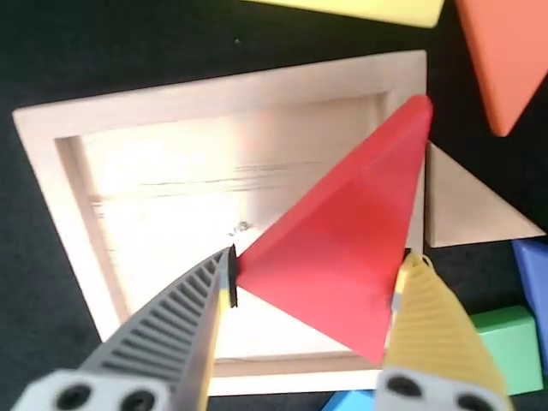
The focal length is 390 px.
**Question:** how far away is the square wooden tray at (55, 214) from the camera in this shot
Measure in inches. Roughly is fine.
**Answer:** 5 inches

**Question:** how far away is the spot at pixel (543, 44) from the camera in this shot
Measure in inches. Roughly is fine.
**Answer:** 4 inches

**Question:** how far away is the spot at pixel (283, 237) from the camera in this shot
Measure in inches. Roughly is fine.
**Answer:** 4 inches

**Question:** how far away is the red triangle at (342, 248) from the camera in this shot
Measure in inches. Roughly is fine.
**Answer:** 4 inches

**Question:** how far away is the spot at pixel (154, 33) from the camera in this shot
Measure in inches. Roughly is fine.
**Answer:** 4 inches

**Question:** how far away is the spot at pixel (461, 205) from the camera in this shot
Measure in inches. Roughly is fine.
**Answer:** 5 inches

